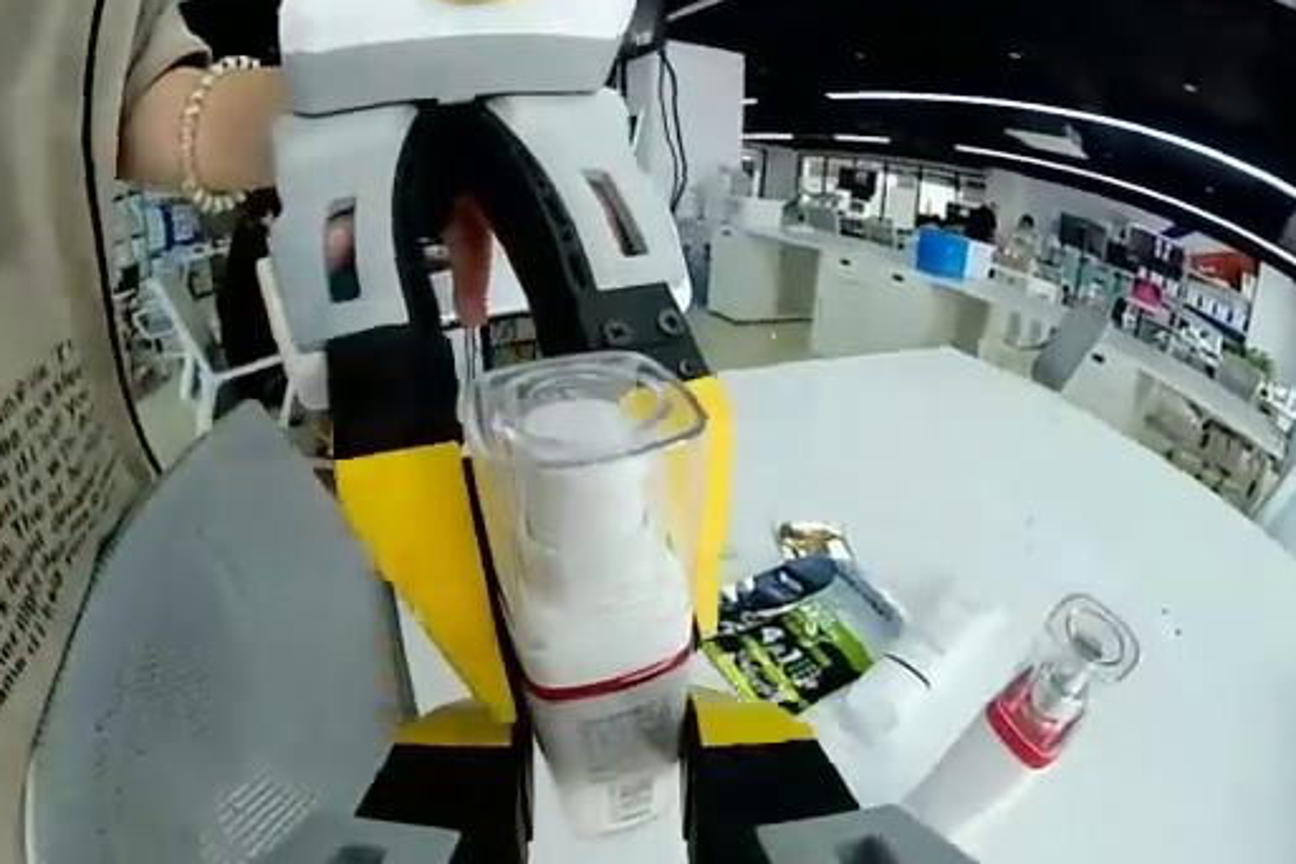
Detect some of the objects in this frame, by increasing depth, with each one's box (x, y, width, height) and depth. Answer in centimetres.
green black snack packet: [702, 553, 202, 159], 33.2 cm
gray chair: [144, 273, 139, 162], 122.6 cm
blue box: [915, 227, 53, 51], 222.3 cm

